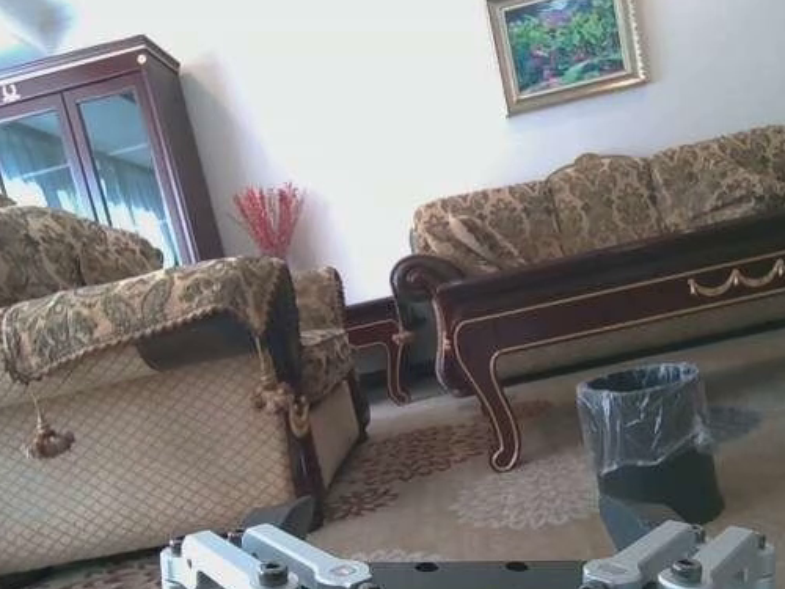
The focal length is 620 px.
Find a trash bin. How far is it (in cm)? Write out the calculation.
Location: (649, 443)
Edges: (591, 458), (710, 438)
Apparent size = sqrt((710 - 591)^2 + (458 - 438)^2) = 121 px
Physical size ≈ 20.1 cm
Distance from the camera = focal length * physical size / apparent size = 620 * 20.1 / 121 = 103.0 cm
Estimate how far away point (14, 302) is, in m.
1.459
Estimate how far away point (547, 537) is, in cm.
117.5
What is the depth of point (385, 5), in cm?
344.1
